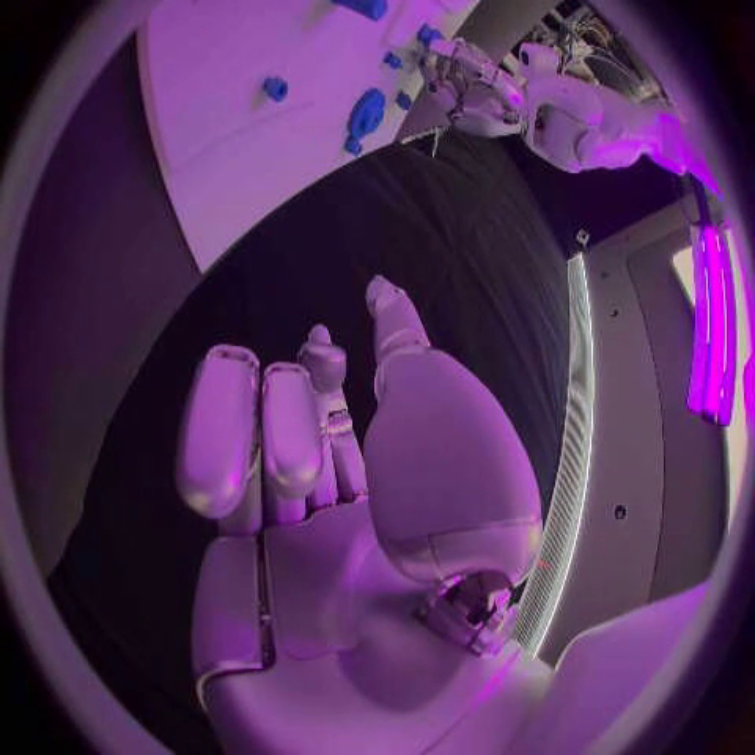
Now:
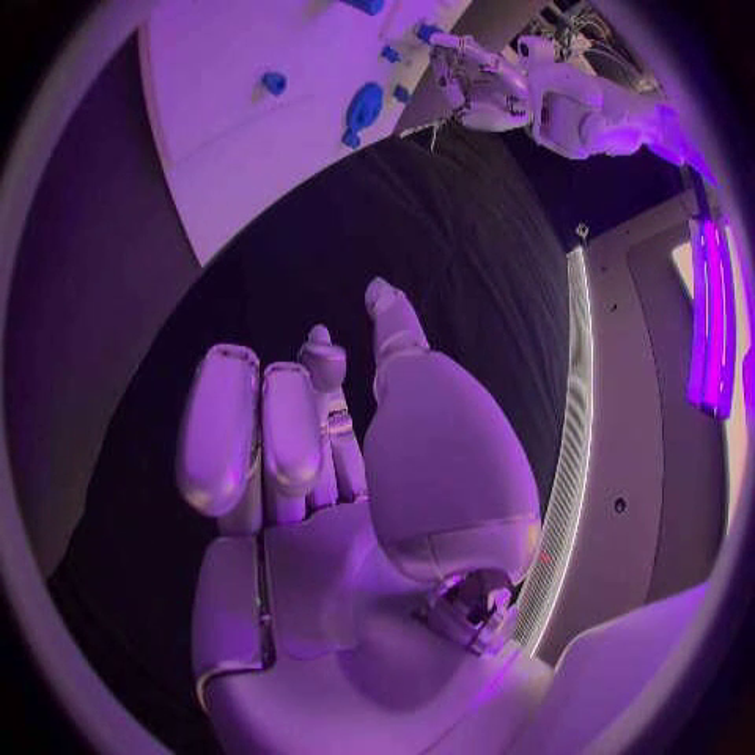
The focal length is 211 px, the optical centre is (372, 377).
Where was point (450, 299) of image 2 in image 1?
[450, 305]
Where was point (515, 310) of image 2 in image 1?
[514, 315]
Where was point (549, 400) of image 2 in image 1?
[549, 406]
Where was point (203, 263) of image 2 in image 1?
[203, 269]
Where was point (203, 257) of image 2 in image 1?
[203, 263]
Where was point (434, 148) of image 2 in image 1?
[436, 155]
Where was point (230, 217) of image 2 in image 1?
[231, 223]
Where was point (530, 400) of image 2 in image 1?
[530, 405]
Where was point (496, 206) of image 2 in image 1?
[496, 212]
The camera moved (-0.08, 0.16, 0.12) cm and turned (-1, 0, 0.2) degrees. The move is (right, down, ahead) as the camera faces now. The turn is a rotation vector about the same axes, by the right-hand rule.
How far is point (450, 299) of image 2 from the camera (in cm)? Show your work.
Same point in image 1: (450, 305)
Lens distortion: too large to triangulate
Depth ~ 81.4 cm
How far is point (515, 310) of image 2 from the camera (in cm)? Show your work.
Same point in image 1: (514, 315)
Lens distortion: too large to triangulate
Depth ~ 105.4 cm
